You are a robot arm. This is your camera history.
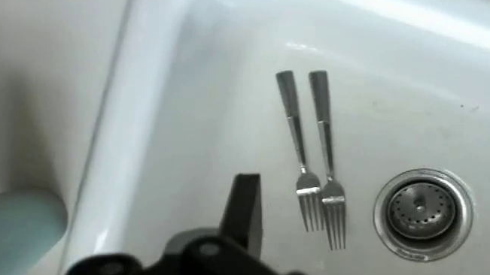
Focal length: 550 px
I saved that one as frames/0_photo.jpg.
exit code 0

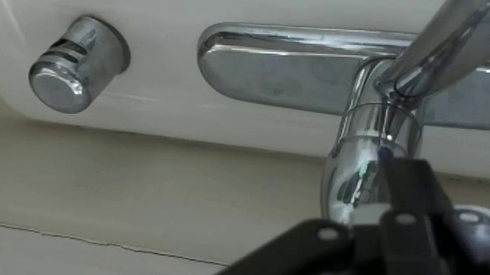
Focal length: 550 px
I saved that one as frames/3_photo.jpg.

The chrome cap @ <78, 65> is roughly 1.7 inches across.
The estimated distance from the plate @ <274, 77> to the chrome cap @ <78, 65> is 5.0 inches.
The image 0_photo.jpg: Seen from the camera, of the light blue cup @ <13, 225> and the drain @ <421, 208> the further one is the drain.
